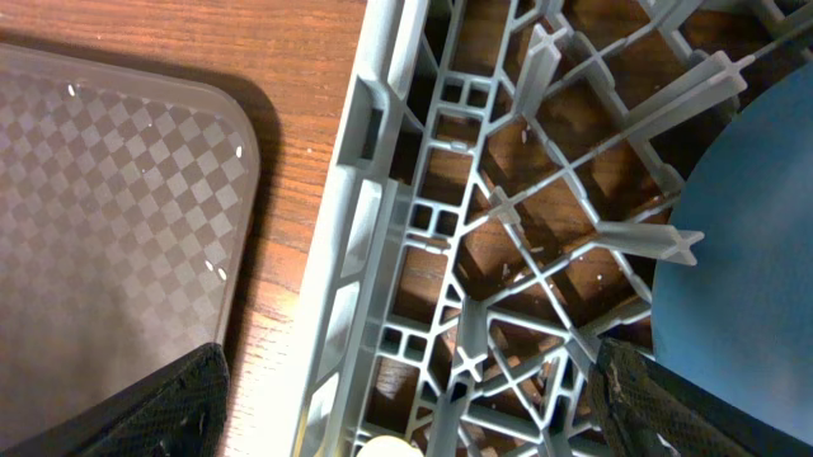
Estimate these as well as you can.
the light blue cup near column 732, row 305 left-right offset: Right 101 mm
